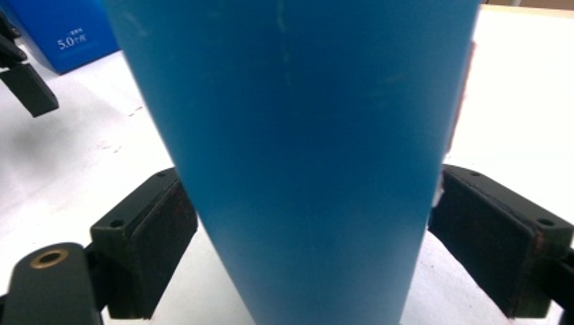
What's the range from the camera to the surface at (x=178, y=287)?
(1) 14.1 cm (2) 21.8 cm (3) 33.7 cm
1
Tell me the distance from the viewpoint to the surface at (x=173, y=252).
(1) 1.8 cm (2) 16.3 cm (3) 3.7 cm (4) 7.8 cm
4
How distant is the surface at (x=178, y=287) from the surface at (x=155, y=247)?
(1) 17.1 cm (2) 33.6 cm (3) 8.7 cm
3
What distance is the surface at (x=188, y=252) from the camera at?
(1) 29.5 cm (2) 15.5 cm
2
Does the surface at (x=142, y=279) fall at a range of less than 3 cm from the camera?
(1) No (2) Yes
1
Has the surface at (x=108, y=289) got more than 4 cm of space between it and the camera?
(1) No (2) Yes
2
